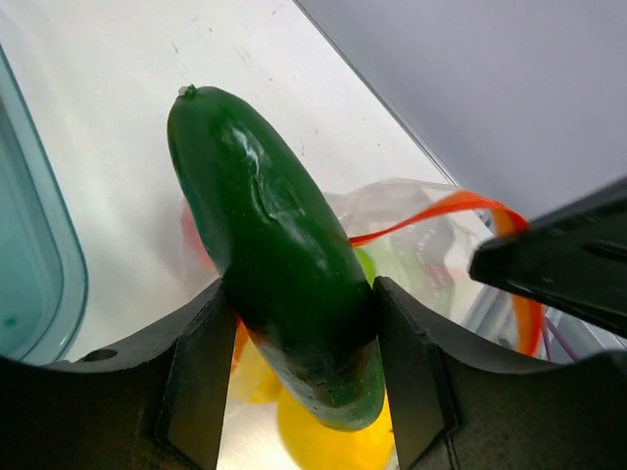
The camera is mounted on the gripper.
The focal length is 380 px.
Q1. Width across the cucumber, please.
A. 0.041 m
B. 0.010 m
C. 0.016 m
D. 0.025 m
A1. A

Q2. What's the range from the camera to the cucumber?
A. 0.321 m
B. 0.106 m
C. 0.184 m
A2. B

